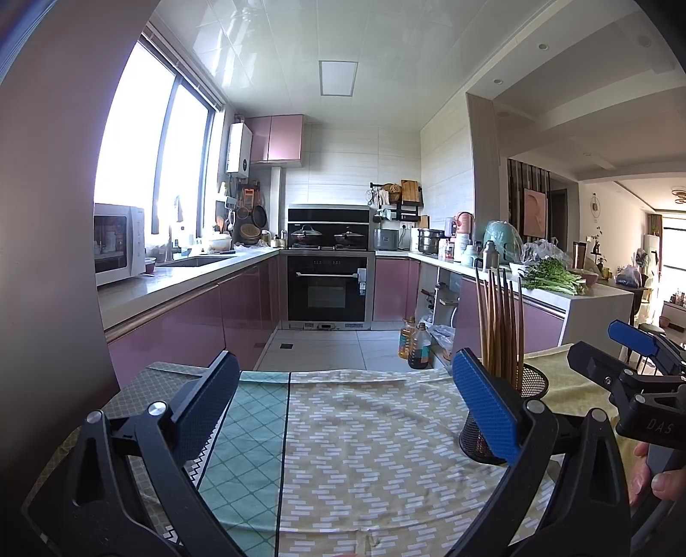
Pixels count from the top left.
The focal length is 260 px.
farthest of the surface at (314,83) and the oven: oven
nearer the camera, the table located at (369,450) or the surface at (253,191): table located at (369,450)
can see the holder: Yep.
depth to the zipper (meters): Zipper not visible.
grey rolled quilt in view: Nope.
